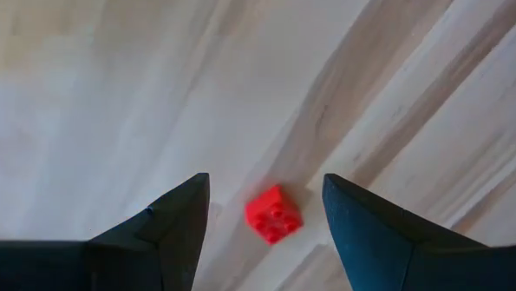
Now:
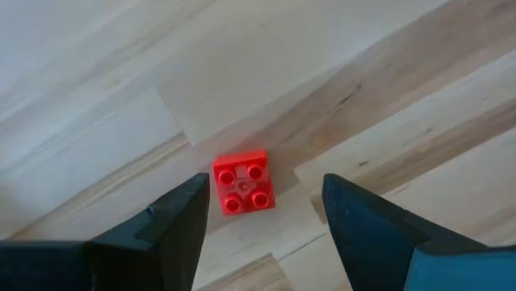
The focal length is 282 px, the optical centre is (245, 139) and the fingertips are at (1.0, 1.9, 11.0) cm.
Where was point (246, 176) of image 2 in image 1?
[273, 211]
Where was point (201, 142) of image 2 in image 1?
[229, 200]
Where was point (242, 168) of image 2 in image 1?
[267, 207]
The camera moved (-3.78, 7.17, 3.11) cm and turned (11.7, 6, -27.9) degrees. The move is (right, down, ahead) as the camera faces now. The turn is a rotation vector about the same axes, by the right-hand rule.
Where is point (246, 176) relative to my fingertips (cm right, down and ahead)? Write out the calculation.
In image 1: (273, 211)
Lens distortion: small
Corrected for the turn = (273, 211) rotated by (-11.7, -6, 27.9) degrees = (191, 273)
Parallax in y = 273 - 176 = 97 px
Pixels from centre = 273 - 139 = 134 px
Depth = (focal length * move down - pixels from centre * move ahead) / parallax = (282 * 7.17 - 134 * 3.11) / 97 = (2021.94 - 416.74) / 97 = 1605.2 / 97 = 16.5 cm
Right of the camera = (x - centre x) * depth / focal length = (246 - 245) * 16.5 / 282 = 0.1 cm
Down from the camera = (y - centre y) * depth / focal length = (176 - 139) * 16.5 / 282 = 2.2 cm
Offset = (right, down, depth) - fingertips = (0.1, 2.2, 16.5) - (1.0, 1.9, 11.0) = (-0.9, 0.3, 5.5) cm
Between the fingers? no
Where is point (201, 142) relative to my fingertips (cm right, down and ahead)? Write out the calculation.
In image 1: (229, 200)
Lens distortion: small
Corrected for the turn = (229, 200) rotated by (-11.7, -6, 27.9) degrees = (155, 240)
Parallax in y = 240 - 142 = 98 px
Pixels from centre = 240 - 139 = 101 px
Depth = (focal length * move down - pixels from centre * move ahead) / parallax = (282 * 7.17 - 101 * 3.11) / 98 = (2021.94 - 314.11) / 98 = 1707.83 / 98 = 17.4 cm
Right of the camera = (x - centre x) * depth / focal length = (201 - 245) * 17.4 / 282 = -2.7 cm
Down from the camera = (y - centre y) * depth / focal length = (142 - 139) * 17.4 / 282 = 0.2 cm
Offset = (right, down, depth) - fingertips = (-2.7, 0.2, 17.4) - (1.0, 1.9, 11.0) = (-3.7, -1.7, 6.4) cm
Between the fingers? no
